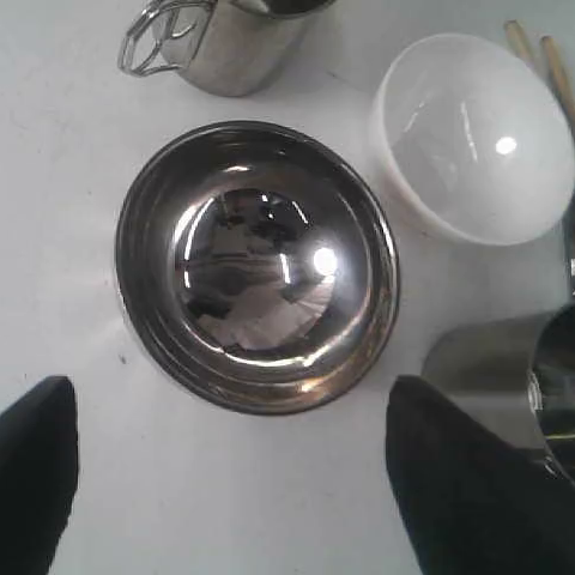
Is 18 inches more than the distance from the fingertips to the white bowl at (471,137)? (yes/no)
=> Yes
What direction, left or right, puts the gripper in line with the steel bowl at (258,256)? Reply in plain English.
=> That's right.
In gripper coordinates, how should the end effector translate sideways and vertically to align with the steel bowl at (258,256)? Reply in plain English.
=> It's 0.5 inches right and 0.9 inches down.
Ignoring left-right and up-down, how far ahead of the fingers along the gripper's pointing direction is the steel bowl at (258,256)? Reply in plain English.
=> Around 6.2 inches forward.
